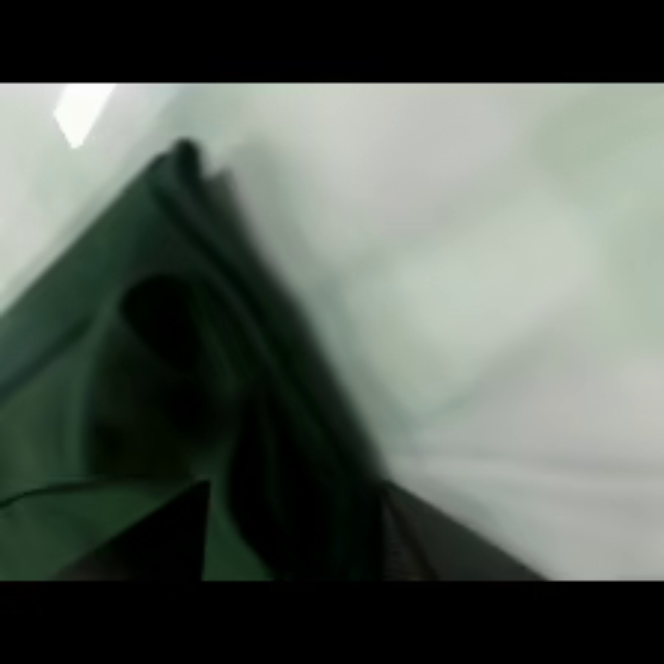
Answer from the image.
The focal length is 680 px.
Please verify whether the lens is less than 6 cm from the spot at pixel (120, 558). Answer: No
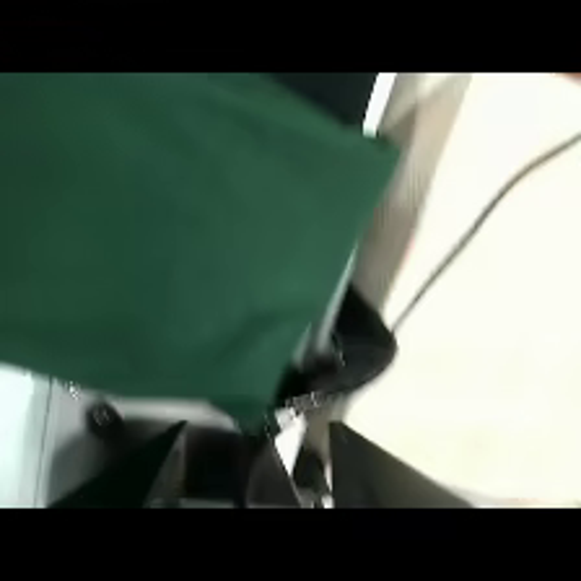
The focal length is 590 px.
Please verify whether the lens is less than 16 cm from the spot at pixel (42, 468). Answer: No
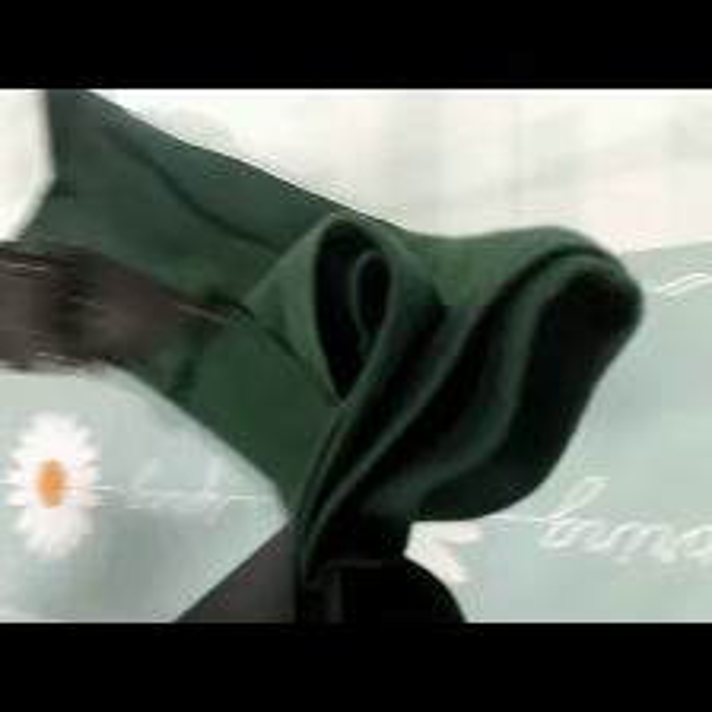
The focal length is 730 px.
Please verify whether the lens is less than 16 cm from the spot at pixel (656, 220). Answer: No
